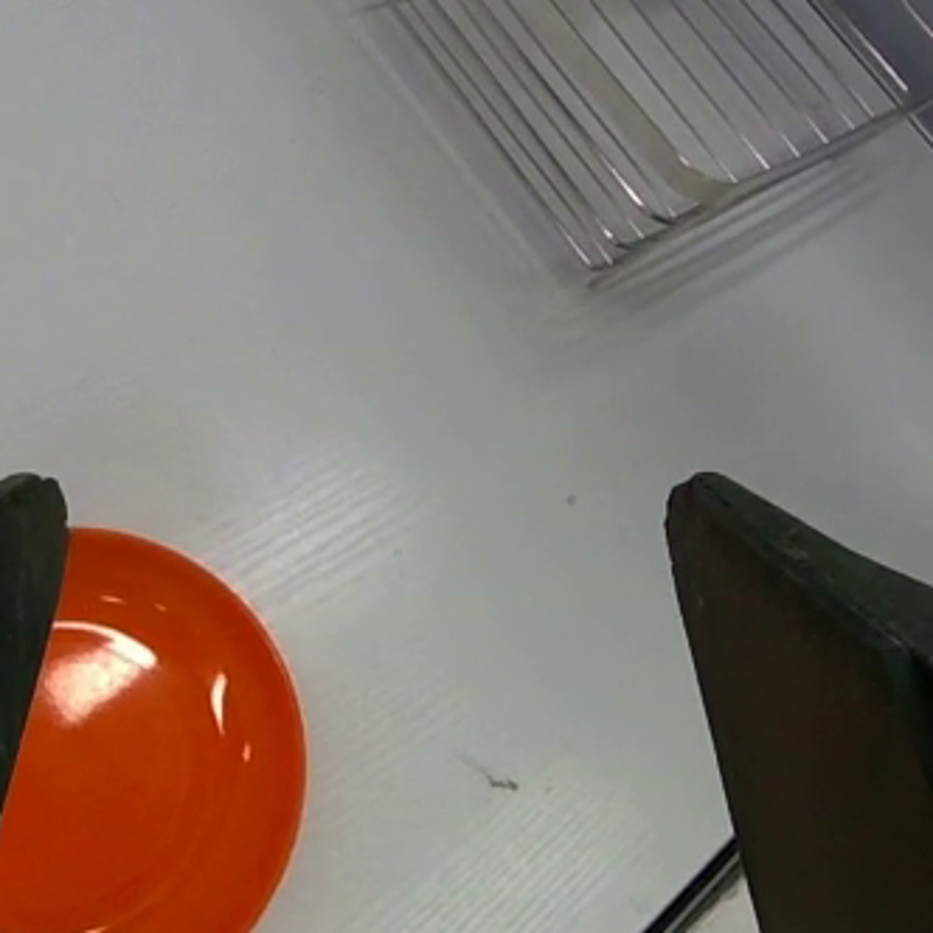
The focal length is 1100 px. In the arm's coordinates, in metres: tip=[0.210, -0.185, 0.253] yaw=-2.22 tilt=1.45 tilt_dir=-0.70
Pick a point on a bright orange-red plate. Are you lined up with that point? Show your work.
Bright orange-red plate: at (155, 791)
Going straight down, the gripper lands at: (102, 797)
Error right in the picture ≈ 0.017 m
Error up in the picture ≈ 0.003 m
Picture right, in the arm's axes = (cos(yaw), sin(yaw)) = (cos(-2.22), sin(-2.22)) = (-0.605, -0.797)
Picture up, in the arm's axes = (-sin(yaw), cos(yaw)) = (0.797, -0.605)
Move = error right × picture right + error up × picture up = 0.017 × (-0.605, -0.797) + 0.003 × (0.797, -0.605) = (-0.008, -0.015) m
Target = tip + move = (0.210, -0.185) + (-0.008, -0.015) = (0.202, -0.200) m
Length of the move = √((-0.008)² + (-0.015)²) = 0.017 m
Lined up (within 0.02 m)? 0.017 < 0.02, so yes
